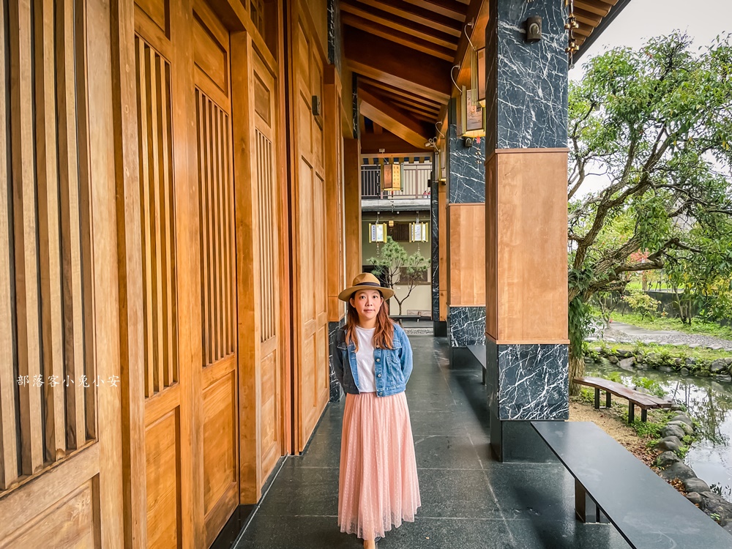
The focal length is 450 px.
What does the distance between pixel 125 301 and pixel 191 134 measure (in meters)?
0.97

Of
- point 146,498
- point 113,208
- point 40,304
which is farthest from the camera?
point 146,498

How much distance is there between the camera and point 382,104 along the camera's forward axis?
8.43 metres

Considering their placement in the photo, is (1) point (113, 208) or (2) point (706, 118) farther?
(2) point (706, 118)

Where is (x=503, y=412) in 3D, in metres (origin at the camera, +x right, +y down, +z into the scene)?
(1.00, 1.01, 3.31)

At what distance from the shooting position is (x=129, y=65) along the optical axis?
1.33 m

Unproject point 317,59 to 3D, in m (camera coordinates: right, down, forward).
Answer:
(-0.49, -2.17, 4.56)

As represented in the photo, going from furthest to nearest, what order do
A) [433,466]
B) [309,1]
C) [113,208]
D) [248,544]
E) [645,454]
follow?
[645,454]
[309,1]
[433,466]
[248,544]
[113,208]

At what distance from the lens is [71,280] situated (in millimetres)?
1096

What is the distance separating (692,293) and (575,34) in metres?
3.62

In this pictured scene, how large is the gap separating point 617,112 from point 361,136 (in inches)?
218

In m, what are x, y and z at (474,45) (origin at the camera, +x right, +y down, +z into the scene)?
(1.17, -2.46, 4.86)

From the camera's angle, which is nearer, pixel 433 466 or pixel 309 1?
pixel 433 466

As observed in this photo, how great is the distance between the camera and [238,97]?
8.23ft

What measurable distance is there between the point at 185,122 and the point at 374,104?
6.99 metres

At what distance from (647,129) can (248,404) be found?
6.20 meters

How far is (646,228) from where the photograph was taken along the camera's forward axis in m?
5.84

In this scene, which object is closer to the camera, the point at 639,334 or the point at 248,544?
the point at 248,544

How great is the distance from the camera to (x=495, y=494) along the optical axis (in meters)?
2.84

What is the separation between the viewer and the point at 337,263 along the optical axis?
16.6 ft

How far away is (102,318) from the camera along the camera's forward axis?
1.20 m

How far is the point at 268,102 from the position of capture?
309 centimetres

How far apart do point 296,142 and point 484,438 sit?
2881mm
